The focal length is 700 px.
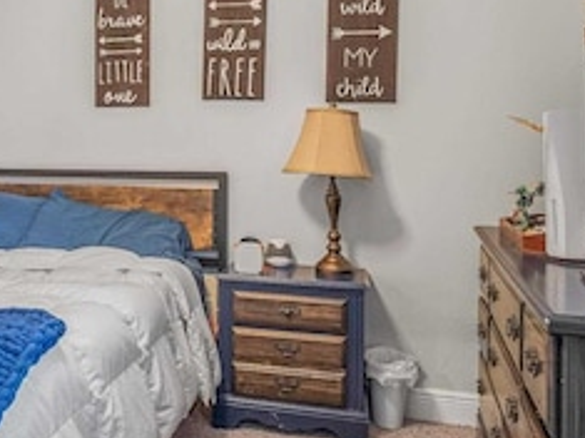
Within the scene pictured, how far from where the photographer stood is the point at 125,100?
337 centimetres

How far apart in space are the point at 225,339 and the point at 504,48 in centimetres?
171

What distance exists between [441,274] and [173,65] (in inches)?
61.4

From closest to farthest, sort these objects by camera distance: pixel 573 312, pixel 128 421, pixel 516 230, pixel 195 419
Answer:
pixel 573 312 < pixel 128 421 < pixel 516 230 < pixel 195 419

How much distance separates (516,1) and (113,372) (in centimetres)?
231

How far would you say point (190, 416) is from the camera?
309cm

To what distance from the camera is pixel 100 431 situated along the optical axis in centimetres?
184

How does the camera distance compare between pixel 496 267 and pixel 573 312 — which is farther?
pixel 496 267

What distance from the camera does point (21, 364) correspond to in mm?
1517

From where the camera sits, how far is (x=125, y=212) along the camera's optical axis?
3.22m

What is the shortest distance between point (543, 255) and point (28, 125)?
250 centimetres

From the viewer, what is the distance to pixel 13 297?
85.4 inches

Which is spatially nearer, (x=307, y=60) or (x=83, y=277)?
(x=83, y=277)

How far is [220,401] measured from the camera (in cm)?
300

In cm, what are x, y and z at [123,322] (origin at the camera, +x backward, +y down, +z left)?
(-214, 32, 54)

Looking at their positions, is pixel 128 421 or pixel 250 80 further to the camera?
pixel 250 80

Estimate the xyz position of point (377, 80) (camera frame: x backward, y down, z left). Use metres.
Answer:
(-3.23, -0.63, -0.35)

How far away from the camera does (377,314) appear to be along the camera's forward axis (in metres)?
3.36

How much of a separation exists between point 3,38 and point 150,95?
911 millimetres

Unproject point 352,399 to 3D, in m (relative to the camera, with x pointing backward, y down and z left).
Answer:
(-2.99, 0.70, -0.20)

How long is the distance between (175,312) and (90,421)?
2.81ft

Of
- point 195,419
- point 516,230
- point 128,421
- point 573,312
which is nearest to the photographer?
point 573,312

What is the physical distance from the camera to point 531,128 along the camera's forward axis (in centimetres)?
307
